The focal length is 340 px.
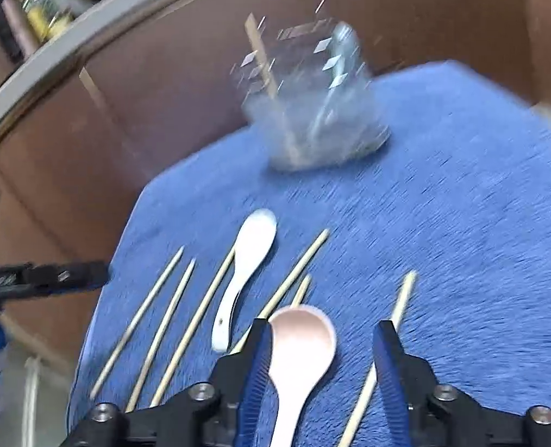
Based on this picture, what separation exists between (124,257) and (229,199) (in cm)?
17.3

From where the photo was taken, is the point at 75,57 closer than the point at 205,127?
Yes

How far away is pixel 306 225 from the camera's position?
308 millimetres

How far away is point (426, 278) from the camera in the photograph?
0.689 feet

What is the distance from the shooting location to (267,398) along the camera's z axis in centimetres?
19.7

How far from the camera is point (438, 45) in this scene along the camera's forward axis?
65.4cm

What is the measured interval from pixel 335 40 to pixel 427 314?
25.3cm

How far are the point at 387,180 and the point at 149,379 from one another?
0.283 metres

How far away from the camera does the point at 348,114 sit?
12.38 inches

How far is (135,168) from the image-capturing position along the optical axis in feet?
1.936

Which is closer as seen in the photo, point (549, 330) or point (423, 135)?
point (549, 330)

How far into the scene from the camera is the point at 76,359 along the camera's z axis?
74.8 cm

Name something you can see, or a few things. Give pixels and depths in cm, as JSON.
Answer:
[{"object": "pink spoon", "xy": [294, 378], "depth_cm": 19.0}]

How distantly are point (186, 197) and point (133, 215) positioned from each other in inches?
4.87

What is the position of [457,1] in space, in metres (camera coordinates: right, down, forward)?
(0.419, -0.561, 0.601)

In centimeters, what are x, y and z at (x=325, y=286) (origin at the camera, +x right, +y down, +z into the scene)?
(3.7, 4.7, 24.6)

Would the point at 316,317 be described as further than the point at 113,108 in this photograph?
No

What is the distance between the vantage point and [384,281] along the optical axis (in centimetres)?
22.4
